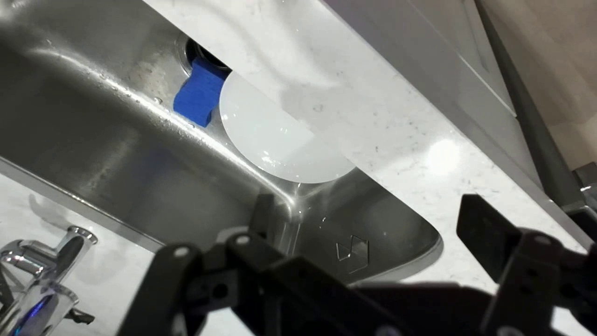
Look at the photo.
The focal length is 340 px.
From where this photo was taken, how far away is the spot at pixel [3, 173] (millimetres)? Roughly 503mm.
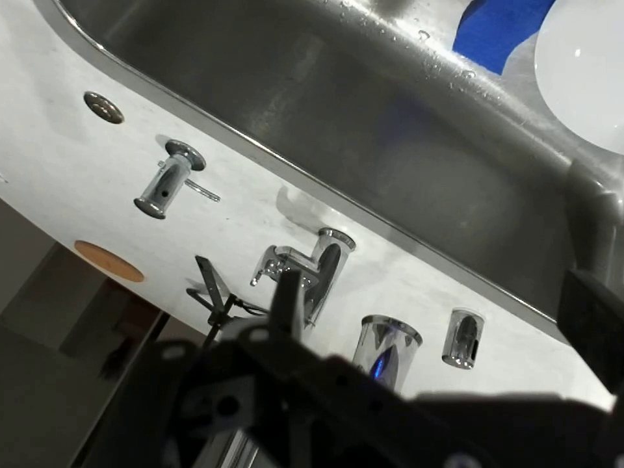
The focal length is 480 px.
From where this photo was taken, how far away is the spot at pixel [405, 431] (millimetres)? Roughly 76mm.
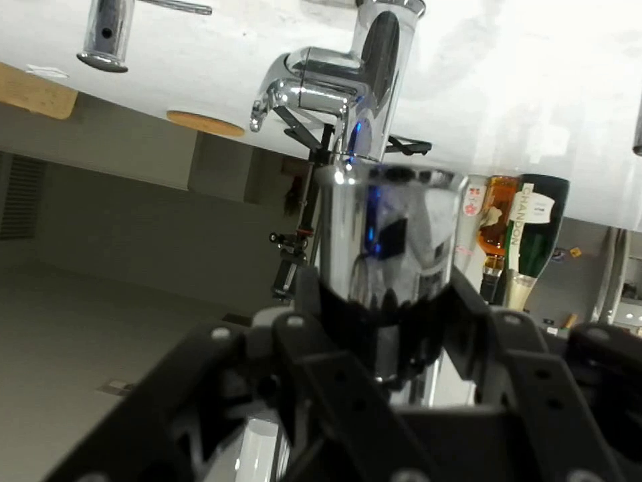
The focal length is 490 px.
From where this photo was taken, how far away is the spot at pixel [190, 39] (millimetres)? Roughly 536mm.
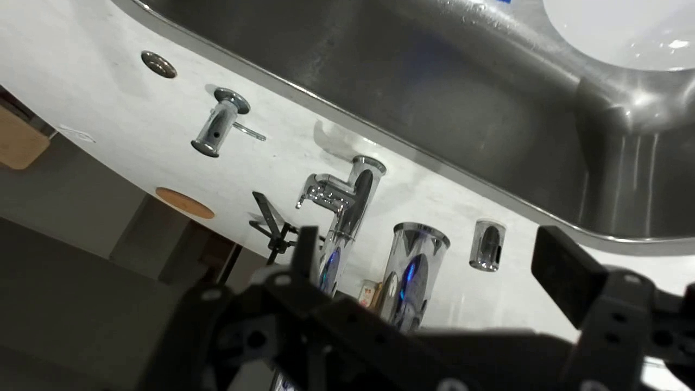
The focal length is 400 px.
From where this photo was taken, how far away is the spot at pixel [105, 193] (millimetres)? Roughly 5296mm.
